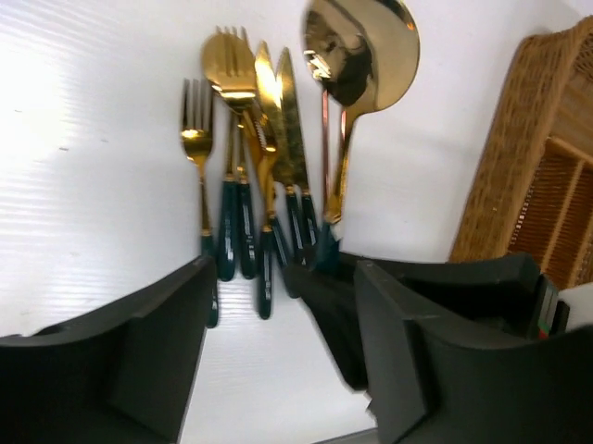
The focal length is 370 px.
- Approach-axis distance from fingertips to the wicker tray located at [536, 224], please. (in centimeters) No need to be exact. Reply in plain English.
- Along the gripper's pointing direction, the wicker tray located at [536, 224] lies ahead of the fingertips by 20 cm.
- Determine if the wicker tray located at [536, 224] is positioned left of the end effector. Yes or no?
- No.
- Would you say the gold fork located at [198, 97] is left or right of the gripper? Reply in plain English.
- In the photo, the gold fork located at [198, 97] is found to the left of the gripper.
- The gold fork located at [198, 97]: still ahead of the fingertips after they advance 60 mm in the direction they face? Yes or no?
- Yes.
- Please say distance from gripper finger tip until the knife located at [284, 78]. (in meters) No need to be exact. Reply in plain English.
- From the fingertips, the distance to the knife located at [284, 78] comes to 0.18 m.
